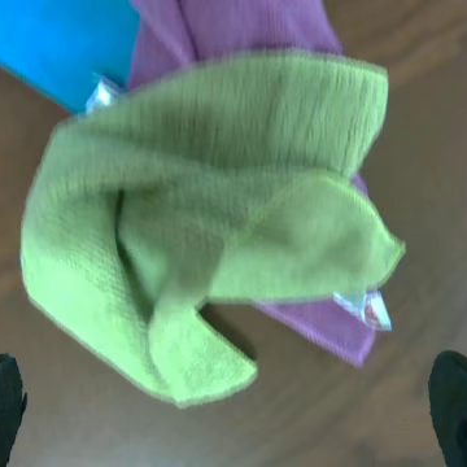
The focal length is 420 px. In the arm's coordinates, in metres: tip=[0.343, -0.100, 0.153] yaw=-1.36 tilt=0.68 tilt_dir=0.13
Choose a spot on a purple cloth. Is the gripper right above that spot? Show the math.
Purple cloth: at (236, 26)
Spot straight below the gripper: (203, 357)
Offset right in the image ≈ 0.013 m
Offset up in the image ≈ 0.160 m
Image right, in the arm's axes = (cos(yaw), sin(yaw)) = (cos(-1.36), sin(-1.36)) = (0.209, -0.978)
Image up, in the arm's axes = (-sin(yaw), cos(yaw)) = (0.978, 0.209)
Move = offset right × image right + offset up × image up = 0.013 × (0.209, -0.978) + 0.160 × (0.978, 0.209) = (0.159, 0.021) m
Goal = tip + move = (0.343, -0.100) + (0.159, 0.021) = (0.502, -0.079) m
Length of the move = √(0.159² + 0.021²) = 0.160 m
Lined up (within 0.02 m)? 0.160 ≥ 0.02, so no
